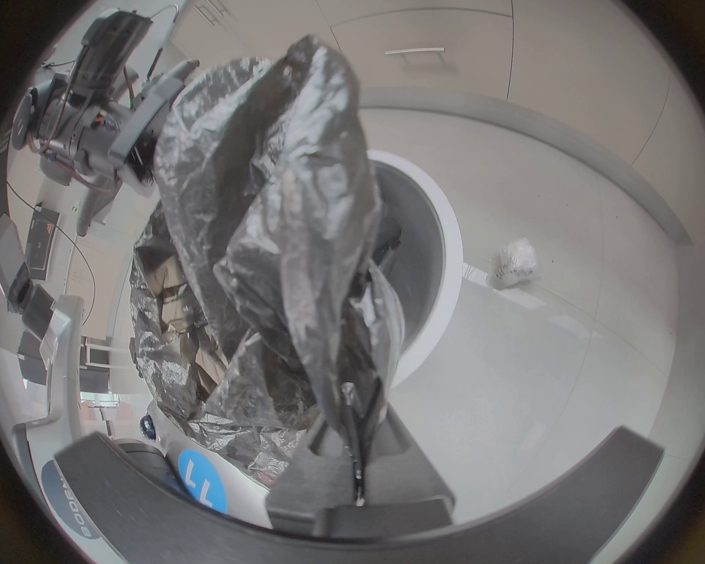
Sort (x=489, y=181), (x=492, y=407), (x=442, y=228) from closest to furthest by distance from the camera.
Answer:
(x=442, y=228)
(x=492, y=407)
(x=489, y=181)

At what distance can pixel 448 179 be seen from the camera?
0.384m

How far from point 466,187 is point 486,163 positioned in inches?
4.05

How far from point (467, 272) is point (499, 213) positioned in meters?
0.158

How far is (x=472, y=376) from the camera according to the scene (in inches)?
10.95

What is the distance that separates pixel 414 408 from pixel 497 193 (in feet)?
1.565

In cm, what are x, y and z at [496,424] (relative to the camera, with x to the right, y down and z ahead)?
(25.6, 25.4, 23.7)

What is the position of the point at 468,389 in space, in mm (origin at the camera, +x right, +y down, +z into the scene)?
(203, 189, 274)

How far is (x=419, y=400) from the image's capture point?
29.7 cm

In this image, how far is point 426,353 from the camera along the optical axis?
0.105m

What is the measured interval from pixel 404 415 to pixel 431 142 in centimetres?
65.1

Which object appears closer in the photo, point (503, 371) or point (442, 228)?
point (442, 228)

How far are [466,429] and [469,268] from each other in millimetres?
297

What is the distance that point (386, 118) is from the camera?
0.511 m

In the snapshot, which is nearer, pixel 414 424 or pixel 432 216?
pixel 432 216

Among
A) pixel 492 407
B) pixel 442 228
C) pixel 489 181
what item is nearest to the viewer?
pixel 442 228

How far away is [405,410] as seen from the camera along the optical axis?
0.981 feet

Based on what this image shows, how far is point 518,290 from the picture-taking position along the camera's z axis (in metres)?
0.284

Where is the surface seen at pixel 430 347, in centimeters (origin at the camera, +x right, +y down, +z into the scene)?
(4.6, 3.8, 10.4)

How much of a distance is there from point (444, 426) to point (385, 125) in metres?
0.802

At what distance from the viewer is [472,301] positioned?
1.024ft

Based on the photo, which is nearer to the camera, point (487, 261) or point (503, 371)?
point (503, 371)

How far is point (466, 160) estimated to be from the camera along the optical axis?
380 mm
